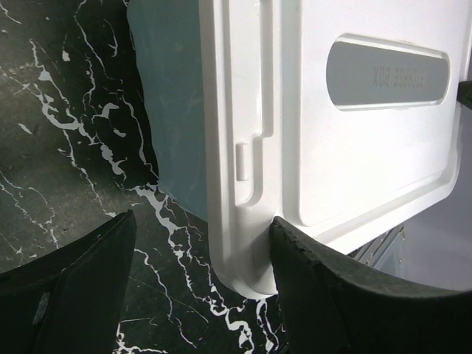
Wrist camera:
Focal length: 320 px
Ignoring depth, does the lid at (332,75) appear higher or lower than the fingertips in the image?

Higher.

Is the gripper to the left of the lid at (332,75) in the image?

Yes.

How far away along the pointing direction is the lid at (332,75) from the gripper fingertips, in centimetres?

6.7

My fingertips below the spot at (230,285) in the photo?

No.

